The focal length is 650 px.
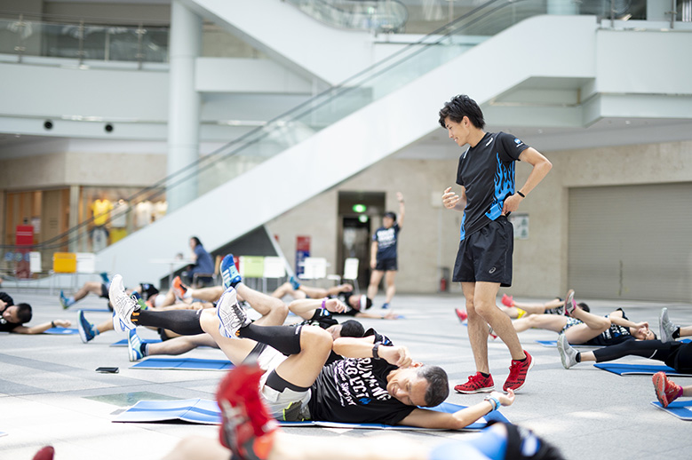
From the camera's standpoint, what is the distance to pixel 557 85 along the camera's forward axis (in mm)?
16000

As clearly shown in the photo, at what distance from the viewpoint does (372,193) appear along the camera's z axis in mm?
20547

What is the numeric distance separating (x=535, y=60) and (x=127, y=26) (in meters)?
11.7

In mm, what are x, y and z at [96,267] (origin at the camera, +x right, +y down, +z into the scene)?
(-5925, 896, 15312)

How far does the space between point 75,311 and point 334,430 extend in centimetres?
853

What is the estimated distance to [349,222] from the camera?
68.9 ft

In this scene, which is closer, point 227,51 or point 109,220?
point 109,220

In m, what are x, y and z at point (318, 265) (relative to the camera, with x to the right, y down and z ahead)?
(-0.64, 0.81, 14.88)

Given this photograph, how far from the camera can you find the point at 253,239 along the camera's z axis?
16219 millimetres

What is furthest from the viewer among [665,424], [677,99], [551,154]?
[551,154]

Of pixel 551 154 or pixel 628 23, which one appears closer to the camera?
pixel 628 23

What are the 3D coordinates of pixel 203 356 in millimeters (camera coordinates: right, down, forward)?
(-1308, 1165, 5938)

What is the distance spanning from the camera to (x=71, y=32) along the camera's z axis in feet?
61.0

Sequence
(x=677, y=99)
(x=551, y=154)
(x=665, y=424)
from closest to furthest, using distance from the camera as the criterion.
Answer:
(x=665, y=424) → (x=677, y=99) → (x=551, y=154)

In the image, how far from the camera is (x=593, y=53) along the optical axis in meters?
14.8

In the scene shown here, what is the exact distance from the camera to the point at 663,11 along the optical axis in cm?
1492

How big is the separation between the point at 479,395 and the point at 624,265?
15197 mm

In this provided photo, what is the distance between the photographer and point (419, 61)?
1497cm

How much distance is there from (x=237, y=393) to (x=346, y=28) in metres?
16.3

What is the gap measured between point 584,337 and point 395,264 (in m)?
6.14

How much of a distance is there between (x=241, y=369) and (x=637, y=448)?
225cm

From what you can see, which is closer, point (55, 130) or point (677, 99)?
point (677, 99)

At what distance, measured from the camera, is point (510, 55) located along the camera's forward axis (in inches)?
586
